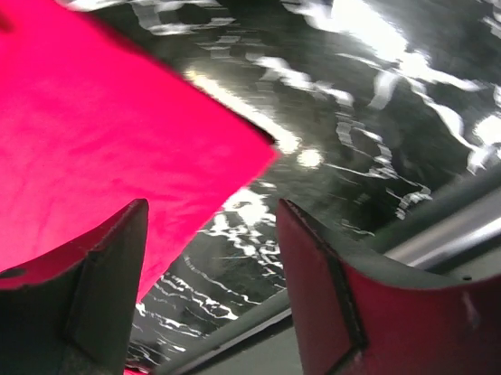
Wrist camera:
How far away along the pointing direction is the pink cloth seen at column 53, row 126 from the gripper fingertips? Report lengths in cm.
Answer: 9.0 cm
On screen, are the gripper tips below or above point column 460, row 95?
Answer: below
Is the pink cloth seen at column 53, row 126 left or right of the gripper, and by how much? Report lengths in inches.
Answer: left: 4.2 in
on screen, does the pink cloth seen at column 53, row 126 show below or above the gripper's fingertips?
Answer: above
